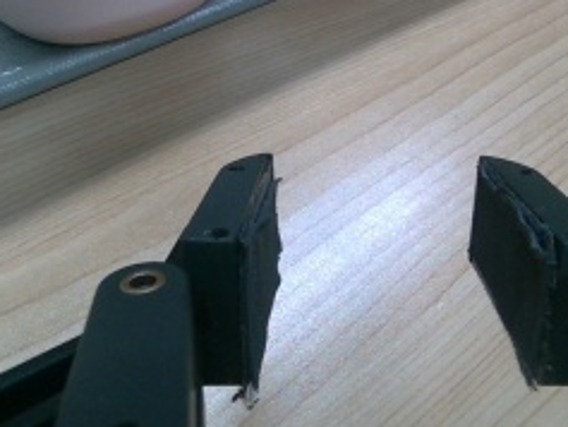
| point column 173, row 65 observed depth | 211 mm. |
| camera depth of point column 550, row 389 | 155 mm. |
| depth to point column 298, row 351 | 157 mm. |
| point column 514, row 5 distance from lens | 254 mm. |
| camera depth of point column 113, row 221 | 174 mm. |
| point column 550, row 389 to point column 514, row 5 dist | 193 mm. |
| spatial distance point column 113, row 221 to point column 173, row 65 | 72 mm. |
